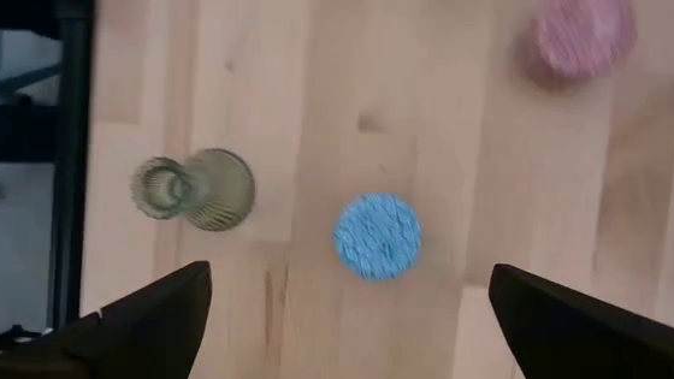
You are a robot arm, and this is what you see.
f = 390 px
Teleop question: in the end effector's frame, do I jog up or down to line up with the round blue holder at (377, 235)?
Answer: Down
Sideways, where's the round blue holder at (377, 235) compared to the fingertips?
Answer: Right by 31 millimetres
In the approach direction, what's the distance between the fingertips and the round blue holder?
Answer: Approximately 158 millimetres
